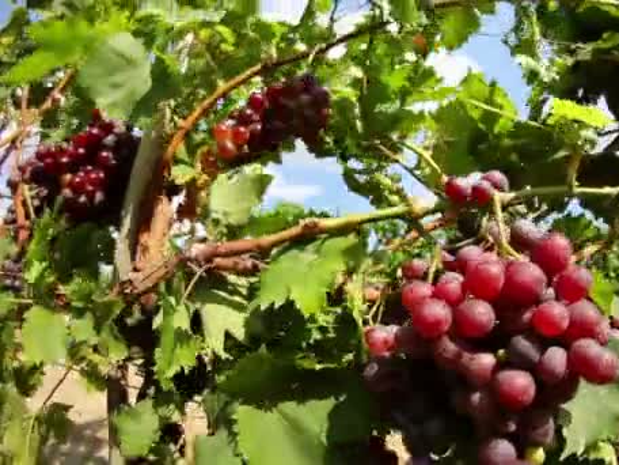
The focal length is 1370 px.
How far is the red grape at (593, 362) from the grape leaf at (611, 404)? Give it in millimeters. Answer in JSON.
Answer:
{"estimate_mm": 41}
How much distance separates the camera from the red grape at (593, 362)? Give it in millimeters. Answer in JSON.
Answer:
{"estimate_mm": 545}
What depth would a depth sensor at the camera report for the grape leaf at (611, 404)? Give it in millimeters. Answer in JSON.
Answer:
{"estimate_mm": 578}
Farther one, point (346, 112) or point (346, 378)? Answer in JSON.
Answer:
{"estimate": "point (346, 112)"}
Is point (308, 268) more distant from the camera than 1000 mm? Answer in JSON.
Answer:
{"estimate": false}
